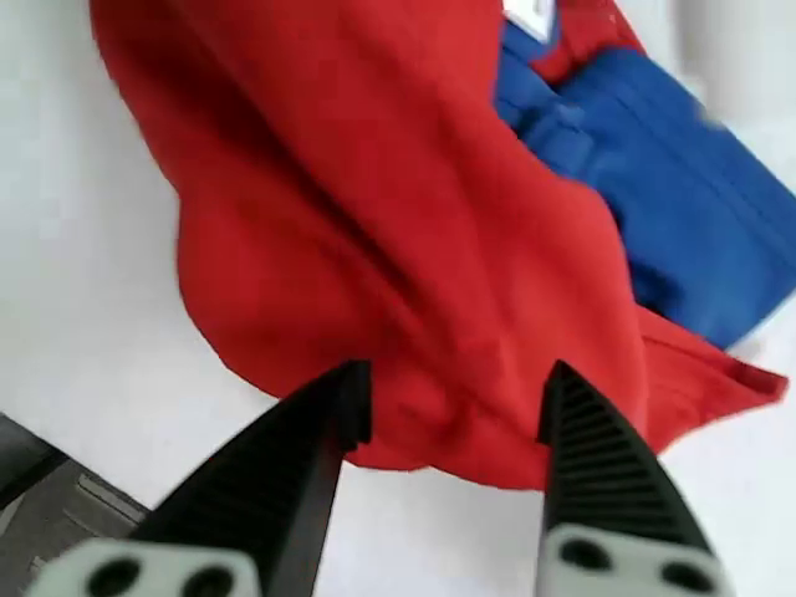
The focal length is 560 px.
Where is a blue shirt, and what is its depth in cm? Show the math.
Location: (672, 212)
Edge pixels: (503, 36), (774, 307)
Size in the image = sqrt((774 - 503)^2 + (307 - 36)^2) = 383 px
Real size ≈ 13.8 cm
Depth = focal length * real size / size in the image = 560 * 13.8 / 383 = 20.2 cm
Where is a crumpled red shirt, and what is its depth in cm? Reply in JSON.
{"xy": [373, 223], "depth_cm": 18.5}
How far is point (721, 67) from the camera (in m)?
0.196
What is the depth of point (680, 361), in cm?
20.7
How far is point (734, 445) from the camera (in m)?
0.230
